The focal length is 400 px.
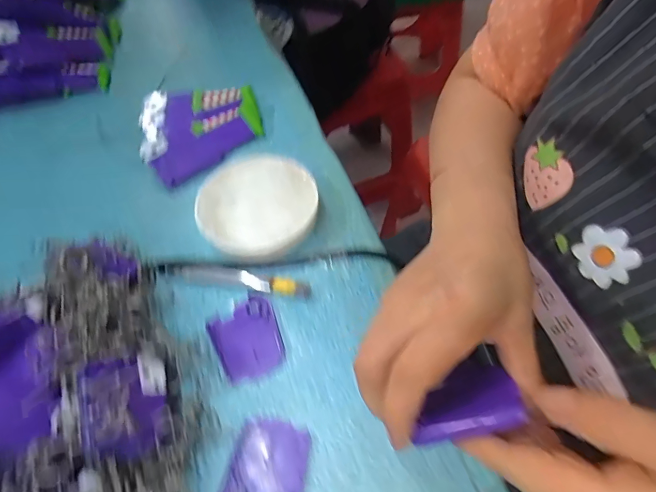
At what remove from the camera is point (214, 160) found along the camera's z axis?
16.34 inches

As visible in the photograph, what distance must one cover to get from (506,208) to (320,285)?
0.153 meters

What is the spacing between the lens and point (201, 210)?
0.353 m

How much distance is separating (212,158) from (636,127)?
1.135ft

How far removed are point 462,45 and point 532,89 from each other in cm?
118.5

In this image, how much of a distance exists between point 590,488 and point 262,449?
191 millimetres

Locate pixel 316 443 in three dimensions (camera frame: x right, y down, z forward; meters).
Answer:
(-0.008, 0.135, 0.276)

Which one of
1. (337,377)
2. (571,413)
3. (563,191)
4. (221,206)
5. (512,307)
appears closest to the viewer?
(571,413)

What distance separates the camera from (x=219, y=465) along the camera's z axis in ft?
0.882

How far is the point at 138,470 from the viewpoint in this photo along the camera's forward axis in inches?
9.34

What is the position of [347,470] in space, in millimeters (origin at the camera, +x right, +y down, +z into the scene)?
(13, 148, 267)

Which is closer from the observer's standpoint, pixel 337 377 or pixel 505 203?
pixel 505 203

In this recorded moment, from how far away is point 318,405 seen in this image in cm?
29.0

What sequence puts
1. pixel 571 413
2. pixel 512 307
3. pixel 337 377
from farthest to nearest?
pixel 337 377, pixel 512 307, pixel 571 413

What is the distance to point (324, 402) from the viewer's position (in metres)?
0.292

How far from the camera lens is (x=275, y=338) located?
316mm

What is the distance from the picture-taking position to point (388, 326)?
0.216 metres

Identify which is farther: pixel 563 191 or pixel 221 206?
pixel 221 206

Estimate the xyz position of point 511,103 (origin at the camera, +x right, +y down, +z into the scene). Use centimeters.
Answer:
(14.8, -11.6, 32.7)

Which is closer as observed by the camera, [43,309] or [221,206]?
[43,309]

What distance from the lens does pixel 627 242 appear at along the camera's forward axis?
219mm

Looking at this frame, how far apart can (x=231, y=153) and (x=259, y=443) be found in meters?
0.275

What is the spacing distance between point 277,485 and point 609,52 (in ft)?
1.054
